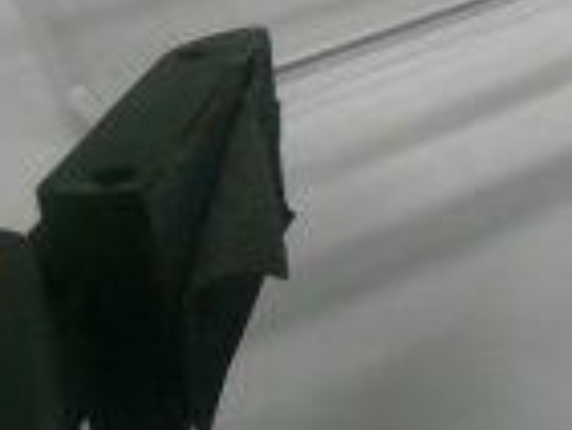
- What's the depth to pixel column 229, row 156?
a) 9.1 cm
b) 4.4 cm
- a
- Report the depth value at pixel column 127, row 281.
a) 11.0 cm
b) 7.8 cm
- b
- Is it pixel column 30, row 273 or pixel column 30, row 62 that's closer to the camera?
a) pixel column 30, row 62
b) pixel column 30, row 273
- b
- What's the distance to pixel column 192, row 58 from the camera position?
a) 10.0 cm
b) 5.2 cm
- a
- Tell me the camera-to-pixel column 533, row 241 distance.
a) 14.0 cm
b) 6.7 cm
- a
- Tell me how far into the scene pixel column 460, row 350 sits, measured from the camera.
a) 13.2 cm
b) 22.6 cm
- a
